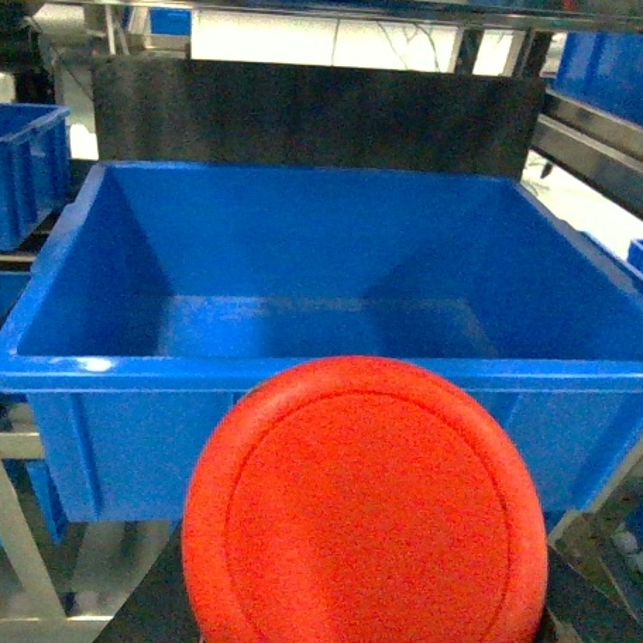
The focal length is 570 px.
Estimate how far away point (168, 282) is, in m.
0.690
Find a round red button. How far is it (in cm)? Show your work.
Pixel: (367, 508)
Endpoints: (186, 499), (539, 499)
Size in the image = 539 - 186 = 353 px
Actual size ≈ 4.1 cm
Depth = focal length · actual size / size in the image = 570 · 4.1 / 353 = 6.6 cm
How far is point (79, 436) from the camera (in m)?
0.362
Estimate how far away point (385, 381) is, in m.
0.066
